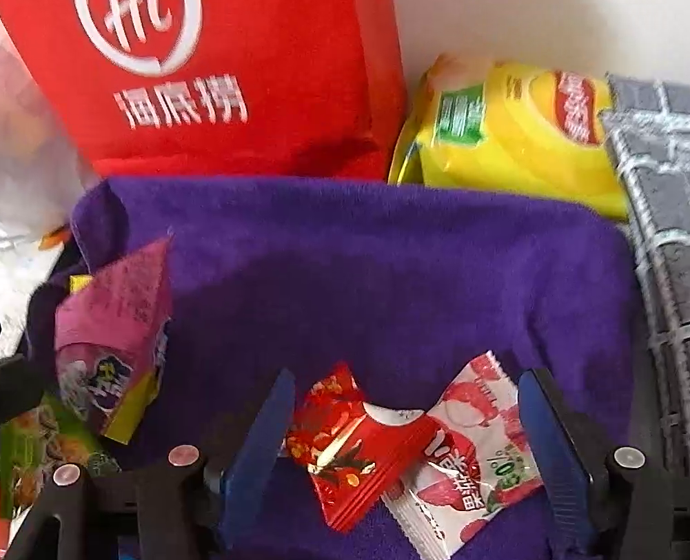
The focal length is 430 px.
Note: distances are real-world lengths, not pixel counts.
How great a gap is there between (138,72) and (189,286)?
5.10 inches

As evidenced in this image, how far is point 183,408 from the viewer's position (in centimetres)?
20.9

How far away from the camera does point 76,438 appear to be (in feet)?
0.531

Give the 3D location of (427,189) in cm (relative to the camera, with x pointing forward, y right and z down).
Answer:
(21.5, 4.3, -4.7)

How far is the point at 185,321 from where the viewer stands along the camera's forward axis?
0.780 ft

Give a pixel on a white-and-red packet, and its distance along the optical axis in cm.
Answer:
(467, 470), 14.9 cm

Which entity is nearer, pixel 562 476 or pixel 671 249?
pixel 562 476

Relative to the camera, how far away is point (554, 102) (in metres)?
0.217

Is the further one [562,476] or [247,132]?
[247,132]

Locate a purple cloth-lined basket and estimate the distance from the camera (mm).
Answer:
[398,264], 226 mm

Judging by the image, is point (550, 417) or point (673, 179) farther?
point (673, 179)

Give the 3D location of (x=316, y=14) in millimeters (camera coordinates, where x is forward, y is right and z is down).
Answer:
(151, -15, -109)

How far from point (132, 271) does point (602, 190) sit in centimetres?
25.3

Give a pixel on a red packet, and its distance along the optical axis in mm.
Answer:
[357, 450], 147 mm

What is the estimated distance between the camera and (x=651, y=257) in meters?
0.147

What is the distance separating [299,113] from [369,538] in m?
0.198

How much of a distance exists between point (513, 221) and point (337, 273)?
0.321ft

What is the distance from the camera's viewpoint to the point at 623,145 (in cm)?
16.8

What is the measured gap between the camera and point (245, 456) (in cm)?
8.1

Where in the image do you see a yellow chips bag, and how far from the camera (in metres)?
(522,126), 0.214 metres

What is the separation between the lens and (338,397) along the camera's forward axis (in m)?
0.169
